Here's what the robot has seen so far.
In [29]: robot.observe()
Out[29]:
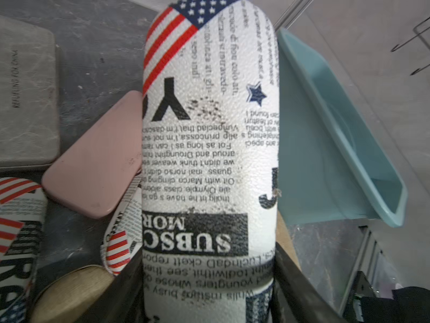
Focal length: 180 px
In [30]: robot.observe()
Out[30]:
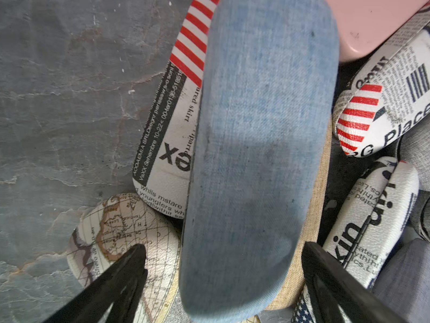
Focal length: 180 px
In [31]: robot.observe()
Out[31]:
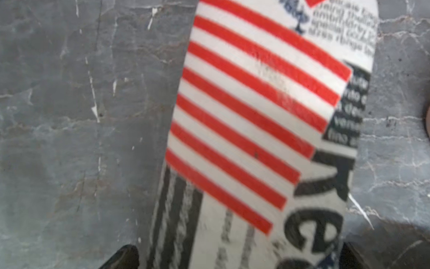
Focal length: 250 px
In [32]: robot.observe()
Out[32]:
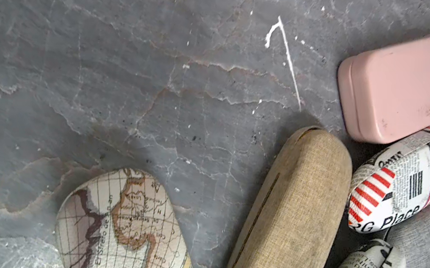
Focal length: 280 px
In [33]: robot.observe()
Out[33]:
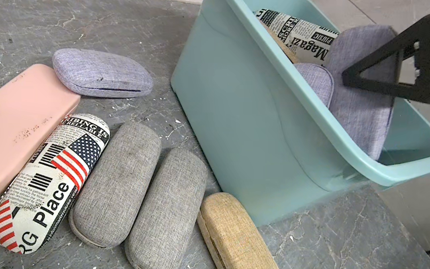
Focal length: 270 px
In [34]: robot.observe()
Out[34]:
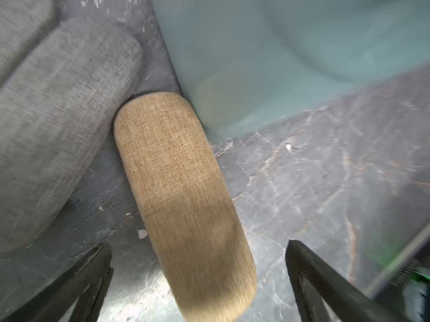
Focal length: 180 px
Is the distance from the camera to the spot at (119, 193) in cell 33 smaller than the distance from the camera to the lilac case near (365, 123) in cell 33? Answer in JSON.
{"result": true}

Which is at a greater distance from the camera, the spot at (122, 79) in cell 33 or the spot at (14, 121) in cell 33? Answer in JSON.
{"result": "spot at (122, 79) in cell 33"}

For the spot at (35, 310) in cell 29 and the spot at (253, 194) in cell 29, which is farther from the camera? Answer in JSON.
{"result": "spot at (35, 310) in cell 29"}

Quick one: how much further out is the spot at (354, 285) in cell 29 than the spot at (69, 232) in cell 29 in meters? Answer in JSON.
{"result_m": 0.252}

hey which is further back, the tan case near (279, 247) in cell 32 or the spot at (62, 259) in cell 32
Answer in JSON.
{"result": "tan case near (279, 247) in cell 32"}

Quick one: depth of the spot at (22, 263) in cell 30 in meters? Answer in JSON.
{"result_m": 0.151}

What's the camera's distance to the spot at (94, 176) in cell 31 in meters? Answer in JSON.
{"result_m": 0.112}

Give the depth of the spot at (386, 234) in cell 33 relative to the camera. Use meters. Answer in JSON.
{"result_m": 0.558}

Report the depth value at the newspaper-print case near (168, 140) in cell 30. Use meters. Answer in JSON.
{"result_m": 0.111}

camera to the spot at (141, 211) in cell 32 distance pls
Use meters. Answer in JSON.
{"result_m": 0.142}

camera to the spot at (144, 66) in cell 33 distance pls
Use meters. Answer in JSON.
{"result_m": 0.463}

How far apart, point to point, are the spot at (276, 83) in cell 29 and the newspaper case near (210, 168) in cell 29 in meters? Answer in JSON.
{"result_m": 0.041}

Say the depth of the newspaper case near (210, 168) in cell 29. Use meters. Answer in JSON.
{"result_m": 0.063}

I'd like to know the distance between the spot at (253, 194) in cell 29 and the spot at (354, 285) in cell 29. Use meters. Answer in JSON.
{"result_m": 0.539}

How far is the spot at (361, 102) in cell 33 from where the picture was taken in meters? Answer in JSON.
{"result_m": 0.309}

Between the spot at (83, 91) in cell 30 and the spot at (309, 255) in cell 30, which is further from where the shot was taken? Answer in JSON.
{"result": "spot at (83, 91) in cell 30"}

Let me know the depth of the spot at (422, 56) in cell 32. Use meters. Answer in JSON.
{"result_m": 0.262}

